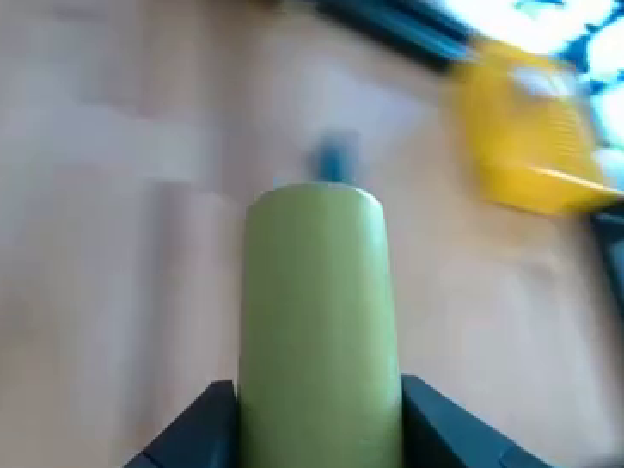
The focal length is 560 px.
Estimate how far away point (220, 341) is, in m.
0.30
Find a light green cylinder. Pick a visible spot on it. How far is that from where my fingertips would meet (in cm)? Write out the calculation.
Where the fingertips would meet: pixel (311, 405), depth ≈ 10.9 cm
Light green cylinder: pixel (320, 396), depth ≈ 9.1 cm
Forward = object depth - fingertip depth = 9.1 - 10.9 = -1.8 cm
Right of the fingertips ≈ 0.0 cm
Down from the fingertips ≈ -0.4 cm
Total distance = √(forward² + right² + down²) = √((-1.8)² + 0.0² + (-0.4)²) = 1.8 cm
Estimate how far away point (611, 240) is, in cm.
52.2
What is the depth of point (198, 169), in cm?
34.2
